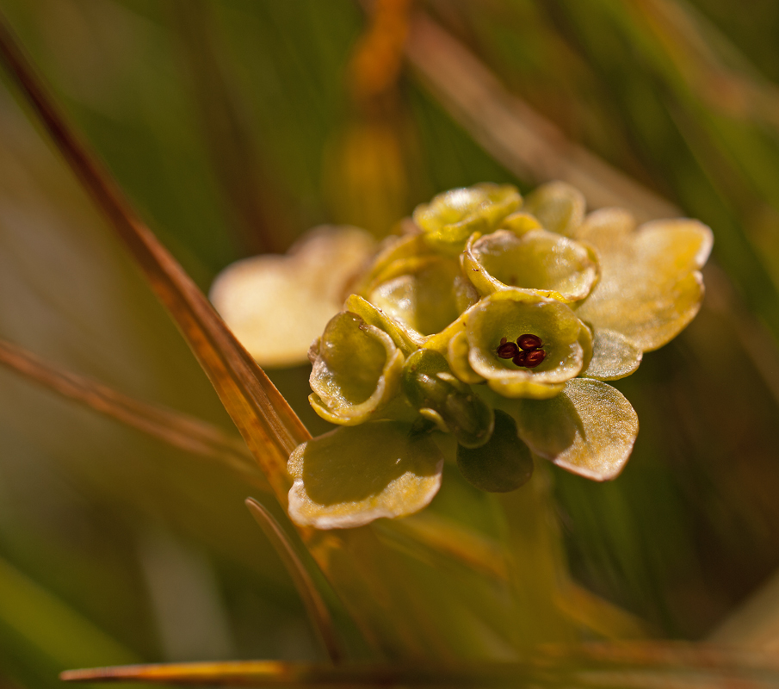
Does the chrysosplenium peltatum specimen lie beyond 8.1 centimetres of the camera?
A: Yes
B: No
B
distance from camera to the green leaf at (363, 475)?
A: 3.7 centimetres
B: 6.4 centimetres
A
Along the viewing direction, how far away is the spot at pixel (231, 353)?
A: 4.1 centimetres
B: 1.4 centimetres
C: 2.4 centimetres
A
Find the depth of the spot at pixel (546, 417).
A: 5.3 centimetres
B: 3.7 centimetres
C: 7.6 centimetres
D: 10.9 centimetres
B
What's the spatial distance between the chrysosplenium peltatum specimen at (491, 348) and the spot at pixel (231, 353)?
1.0 centimetres
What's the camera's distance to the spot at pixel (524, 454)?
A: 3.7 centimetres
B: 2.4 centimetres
A
